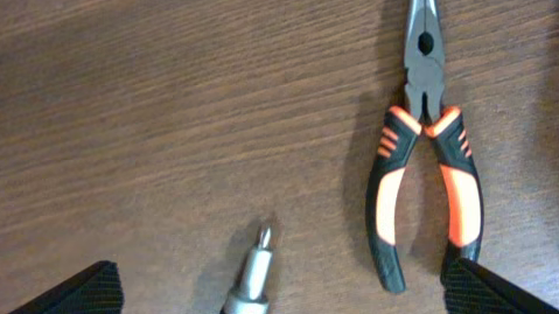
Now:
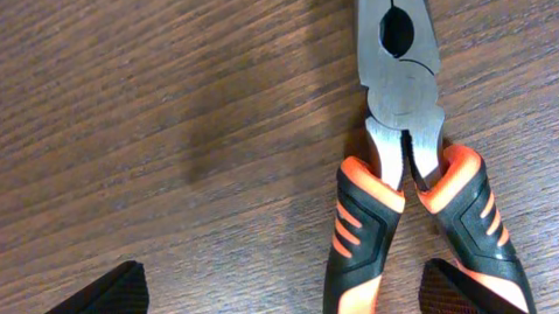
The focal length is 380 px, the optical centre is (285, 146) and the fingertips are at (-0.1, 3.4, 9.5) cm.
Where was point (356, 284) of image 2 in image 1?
[391, 170]
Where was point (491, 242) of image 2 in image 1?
[462, 153]
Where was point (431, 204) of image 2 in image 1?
[434, 131]
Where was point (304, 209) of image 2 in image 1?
[360, 138]
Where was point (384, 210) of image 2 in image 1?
[410, 131]
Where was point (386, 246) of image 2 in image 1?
[409, 153]
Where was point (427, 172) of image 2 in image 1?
[433, 114]
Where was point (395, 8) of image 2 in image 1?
[425, 32]
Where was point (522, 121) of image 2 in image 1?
[483, 100]
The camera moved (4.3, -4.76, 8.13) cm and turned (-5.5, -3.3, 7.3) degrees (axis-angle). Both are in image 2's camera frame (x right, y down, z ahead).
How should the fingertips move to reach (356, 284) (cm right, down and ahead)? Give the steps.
Same point in image 1: (391, 170)
Lens distortion: small
With the camera's turn undone = (391, 170) rotated by (5.5, 3.3, -7.3) degrees = (415, 118)
Disparity in y = 118 - 284 = -166 px
Pixels from centre = 118 - 146 = -28 px
Depth = (focal length · move down - pixels from centre · move ahead) / disparity = (380 · (-4.76) - (-28) · 8.13) / (-166) = (-1808.8 - (-227.64)) / (-166) = -1581.16 / (-166) = 9.5 cm
Right of the camera = (x - centre x) · depth / focal length = (356 - 285) · 9.5 / 380 = 1.8 cm
Down from the camera = (y - centre y) · depth / focal length = (284 - 146) · 9.5 / 380 = 3.5 cm
From the fingertips = (right, down, depth) - fingertips = (1.8, 3.5, 9.5) - (-0.1, 3.4, 9.5) = (1.9, 0.1, 0.0) cm
Would the fingertips close on that exact spot? yes
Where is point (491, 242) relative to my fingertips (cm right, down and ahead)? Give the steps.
Same point in image 1: (462, 153)
Lens distortion: small
With the camera's turn undone = (462, 153) rotated by (5.5, 3.3, -7.3) degrees = (488, 91)
Disparity in y = 91 - 242 = -151 px
Pixels from centre = 91 - 146 = -55 px
Depth = (focal length · move down - pixels from centre · move ahead) / disparity = (380 · (-4.76) - (-55) · 8.13) / (-151) = (-1808.8 - (-447.15)) / (-151) = -1361.65 / (-151) = 9.0 cm
Right of the camera = (x - centre x) · depth / focal length = (491 - 285) · 9.0 / 380 = 4.9 cm
Down from the camera = (y - centre y) · depth / focal length = (242 - 146) · 9.0 / 380 = 2.3 cm
From the fingertips = (right, down, depth) - fingertips = (4.9, 2.3, 9.0) - (-0.1, 3.4, 9.5) = (5.0, -1.1, -0.5) cm
Would the fingertips close on that exact spot? no
